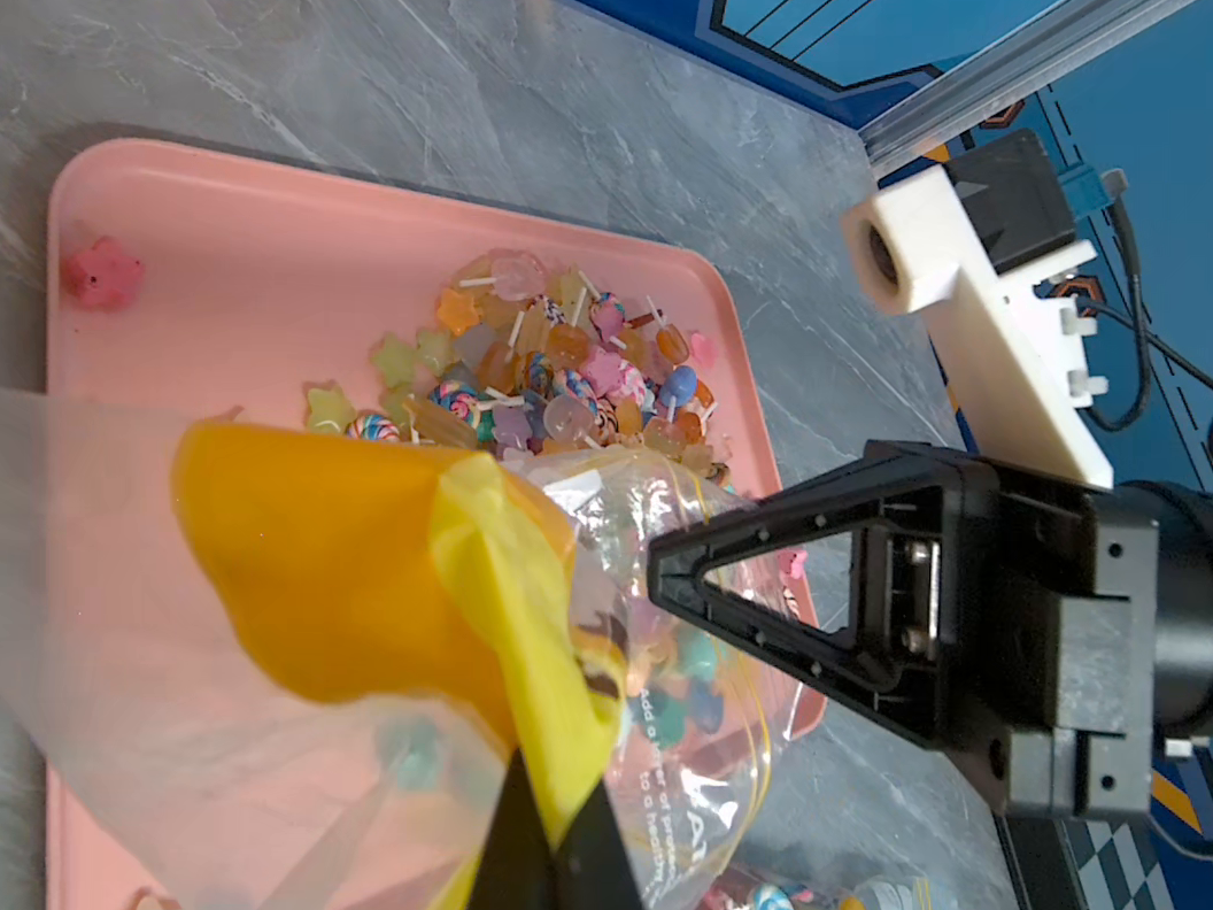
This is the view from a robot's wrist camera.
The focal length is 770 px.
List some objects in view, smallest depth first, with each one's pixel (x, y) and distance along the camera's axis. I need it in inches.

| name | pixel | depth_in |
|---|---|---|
| small colorful candy charm | [103, 276] | 10.2 |
| small colorful candy charm | [329, 409] | 12.1 |
| small colorful candy charm | [395, 361] | 13.2 |
| small colorful candy charm | [565, 417] | 13.6 |
| small colorful candy charm | [515, 277] | 15.4 |

